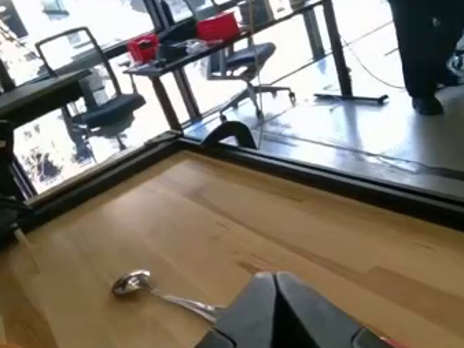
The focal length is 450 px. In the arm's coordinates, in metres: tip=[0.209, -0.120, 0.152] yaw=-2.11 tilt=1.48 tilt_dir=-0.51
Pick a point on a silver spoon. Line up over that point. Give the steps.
Silver spoon: pixel (133, 282)
Where the gripper would land: below the picture
Gap right in the picture ≈ -0.173 m
Gap up in the picture ≈ 0.296 m
Picture right, in the arm's axes = (cos(yaw), sin(yaw)) = (cos(-2.11), sin(-2.11)) = (-0.513, -0.858)
Picture up, in the arm's axes = (-sin(yaw), cos(yaw)) = (0.858, -0.513)
Move = gap right * picture right + gap up * picture up = -0.173 * (-0.513, -0.858) + 0.296 * (0.858, -0.513) = (0.343, -0.003) m
New position = tip + move = (0.209, -0.120) + (0.343, -0.003) = (0.552, -0.123) m
Distance to move = sqrt(0.343^2 + (-0.003)^2) = 0.343 m
Lined up already (within 0.02 m)? 0.343 >= 0.02, so no
